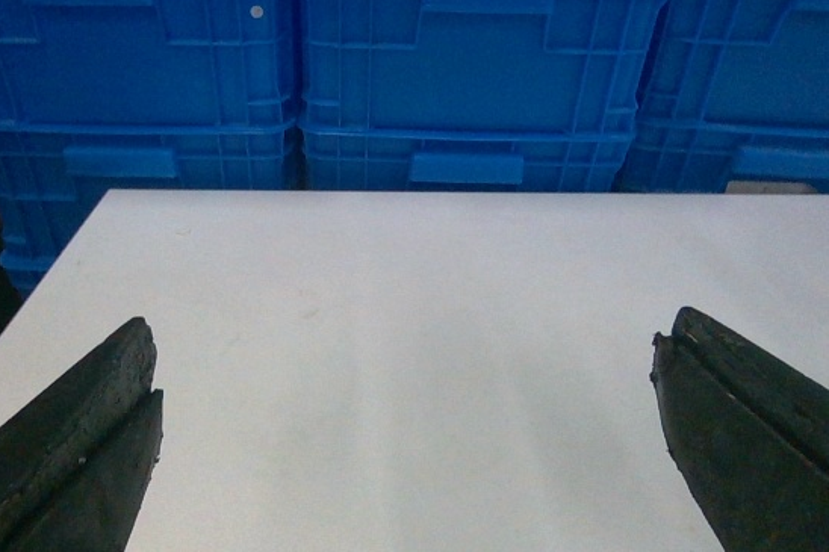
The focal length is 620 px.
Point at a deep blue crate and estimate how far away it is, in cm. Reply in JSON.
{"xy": [360, 159], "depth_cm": 57.8}
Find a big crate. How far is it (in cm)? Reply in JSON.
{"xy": [124, 15], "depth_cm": 50.0}
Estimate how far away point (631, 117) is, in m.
0.56
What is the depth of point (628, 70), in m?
0.54
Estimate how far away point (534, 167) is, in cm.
58.0
